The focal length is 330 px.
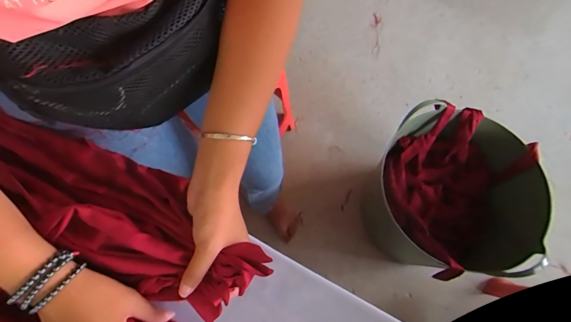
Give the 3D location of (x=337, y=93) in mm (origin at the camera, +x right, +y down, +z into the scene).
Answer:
(192, -252, 1227)

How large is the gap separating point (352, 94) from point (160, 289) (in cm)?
103.0

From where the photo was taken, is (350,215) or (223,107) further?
(350,215)

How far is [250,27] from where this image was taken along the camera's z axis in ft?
1.00

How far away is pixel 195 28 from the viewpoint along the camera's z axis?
29.7 centimetres

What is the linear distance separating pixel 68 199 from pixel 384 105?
106.3cm

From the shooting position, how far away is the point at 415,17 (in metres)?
1.34

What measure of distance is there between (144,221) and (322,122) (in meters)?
0.91

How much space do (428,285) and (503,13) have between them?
0.94 metres

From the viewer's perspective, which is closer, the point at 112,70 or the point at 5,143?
the point at 112,70

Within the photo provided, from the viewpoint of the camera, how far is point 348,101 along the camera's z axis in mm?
1215

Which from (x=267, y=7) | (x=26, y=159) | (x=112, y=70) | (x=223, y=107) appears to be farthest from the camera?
(x=26, y=159)

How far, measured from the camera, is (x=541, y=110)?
3.619ft

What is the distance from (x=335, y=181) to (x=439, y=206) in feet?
1.17

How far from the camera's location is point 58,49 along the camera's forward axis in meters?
0.27

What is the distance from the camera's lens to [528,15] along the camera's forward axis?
1139 mm

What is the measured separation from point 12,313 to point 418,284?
958 millimetres

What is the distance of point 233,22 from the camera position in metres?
0.31

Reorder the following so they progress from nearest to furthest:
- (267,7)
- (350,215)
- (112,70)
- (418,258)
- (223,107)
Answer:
(112,70) → (267,7) → (223,107) → (418,258) → (350,215)

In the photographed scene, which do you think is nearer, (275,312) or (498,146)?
(275,312)

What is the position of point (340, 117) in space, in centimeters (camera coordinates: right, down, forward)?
(19.9, -15.7, 120.3)

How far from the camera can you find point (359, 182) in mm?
1121

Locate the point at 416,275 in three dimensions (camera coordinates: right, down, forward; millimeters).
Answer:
(394, 345, 991)
